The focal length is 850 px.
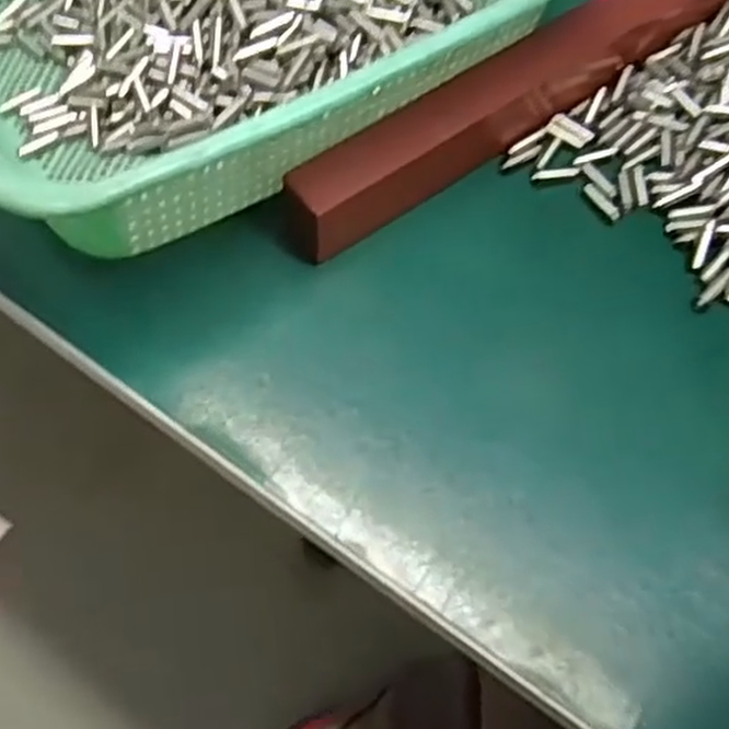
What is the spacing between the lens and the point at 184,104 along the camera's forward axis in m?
0.37

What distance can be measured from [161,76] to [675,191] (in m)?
0.23

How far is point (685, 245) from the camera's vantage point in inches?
14.61

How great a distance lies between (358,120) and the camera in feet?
1.15

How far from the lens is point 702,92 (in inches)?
15.90

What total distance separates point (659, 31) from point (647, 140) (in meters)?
0.06

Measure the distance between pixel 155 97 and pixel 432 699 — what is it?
329 mm

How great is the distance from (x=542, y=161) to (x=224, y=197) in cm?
15.0

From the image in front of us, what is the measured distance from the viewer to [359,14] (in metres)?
0.37

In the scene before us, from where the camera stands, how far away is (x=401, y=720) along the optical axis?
1.483 ft

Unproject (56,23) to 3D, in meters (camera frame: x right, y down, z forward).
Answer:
(-0.153, -0.170, 0.400)

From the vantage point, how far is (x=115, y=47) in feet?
1.26

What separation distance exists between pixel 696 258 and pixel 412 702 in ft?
0.87

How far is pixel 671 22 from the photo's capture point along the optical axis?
0.41 meters

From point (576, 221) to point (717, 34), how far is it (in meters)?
0.13

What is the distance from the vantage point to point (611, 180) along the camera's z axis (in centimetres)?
38.5

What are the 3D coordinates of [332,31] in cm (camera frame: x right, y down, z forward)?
(-1.5, -14.9, 36.6)

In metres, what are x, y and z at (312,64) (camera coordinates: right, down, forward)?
(-0.023, -0.134, 0.367)
